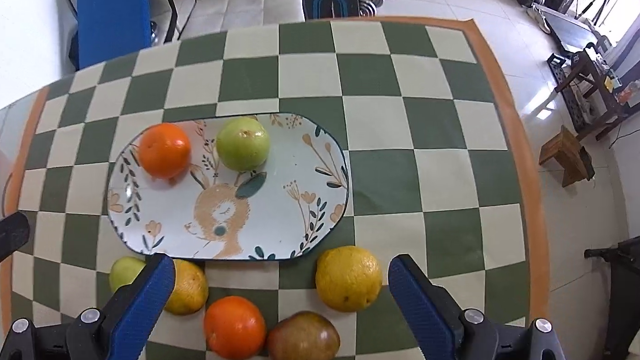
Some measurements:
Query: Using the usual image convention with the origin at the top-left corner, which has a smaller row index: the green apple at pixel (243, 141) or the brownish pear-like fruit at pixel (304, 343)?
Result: the green apple
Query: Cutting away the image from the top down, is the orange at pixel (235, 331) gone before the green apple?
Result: no
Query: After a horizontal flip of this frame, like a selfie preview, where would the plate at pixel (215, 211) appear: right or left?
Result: right
